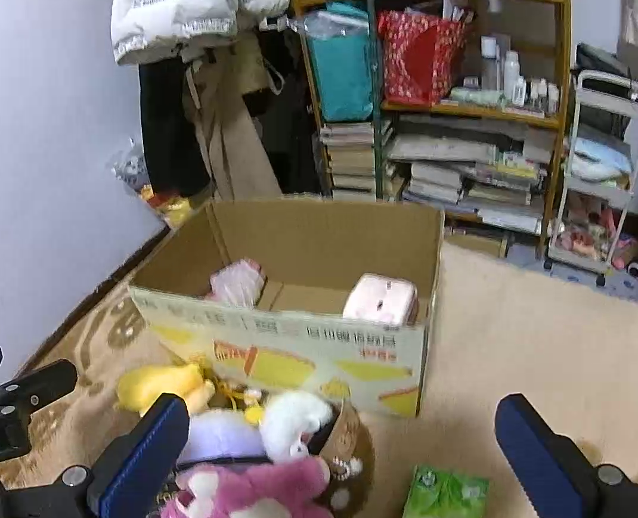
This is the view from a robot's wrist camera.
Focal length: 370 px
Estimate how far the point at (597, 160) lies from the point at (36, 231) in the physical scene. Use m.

I'd say 1.602 meters.

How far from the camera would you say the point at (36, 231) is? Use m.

0.919 meters.

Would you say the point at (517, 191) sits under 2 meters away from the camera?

yes

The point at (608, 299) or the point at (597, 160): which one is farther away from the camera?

The point at (597, 160) is deeper.

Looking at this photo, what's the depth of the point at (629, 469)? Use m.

About 0.178 meters from the camera.

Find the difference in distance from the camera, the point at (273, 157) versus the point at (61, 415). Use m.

Roughly 0.859 meters farther from the camera.

